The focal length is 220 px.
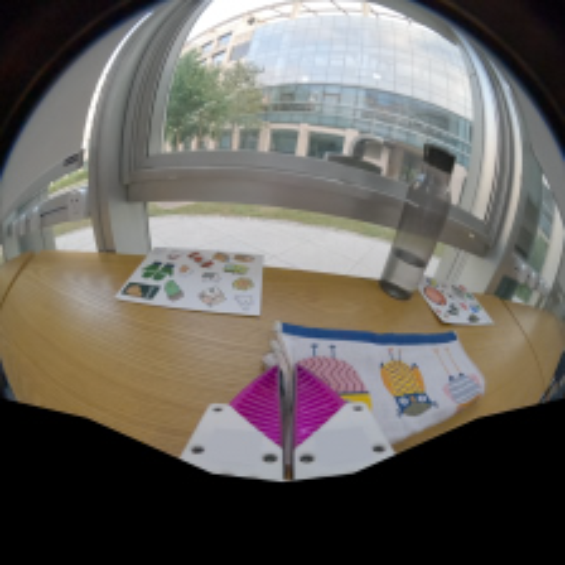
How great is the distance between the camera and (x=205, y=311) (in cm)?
25.7

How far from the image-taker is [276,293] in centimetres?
30.5

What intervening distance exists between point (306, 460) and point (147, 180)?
445mm

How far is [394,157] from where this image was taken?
1.132ft

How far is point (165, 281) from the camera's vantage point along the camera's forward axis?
29.2 cm

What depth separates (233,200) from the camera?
0.36m

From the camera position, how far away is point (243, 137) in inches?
13.43

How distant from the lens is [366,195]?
0.34 meters

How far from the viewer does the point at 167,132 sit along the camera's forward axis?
1.056 ft

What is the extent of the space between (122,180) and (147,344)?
0.33 meters

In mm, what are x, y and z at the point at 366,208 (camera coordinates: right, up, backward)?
(152, 134, -365)

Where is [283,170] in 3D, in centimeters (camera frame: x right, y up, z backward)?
(0.1, 19.0, -34.2)

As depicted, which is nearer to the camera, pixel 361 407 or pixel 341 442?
pixel 341 442

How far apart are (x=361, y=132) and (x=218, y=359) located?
1.435 feet

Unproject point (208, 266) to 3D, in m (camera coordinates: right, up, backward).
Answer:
(-0.119, 0.025, -0.338)

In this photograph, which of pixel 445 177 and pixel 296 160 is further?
pixel 296 160

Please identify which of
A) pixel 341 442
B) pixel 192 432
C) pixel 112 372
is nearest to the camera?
pixel 341 442

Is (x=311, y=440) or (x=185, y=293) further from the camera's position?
(x=185, y=293)

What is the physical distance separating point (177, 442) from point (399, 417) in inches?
7.59

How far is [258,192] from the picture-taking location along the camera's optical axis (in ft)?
1.16

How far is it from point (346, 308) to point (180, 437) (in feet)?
0.84

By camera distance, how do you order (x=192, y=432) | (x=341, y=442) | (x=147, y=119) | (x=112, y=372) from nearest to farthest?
(x=341, y=442), (x=192, y=432), (x=112, y=372), (x=147, y=119)

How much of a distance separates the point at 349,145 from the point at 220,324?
373mm
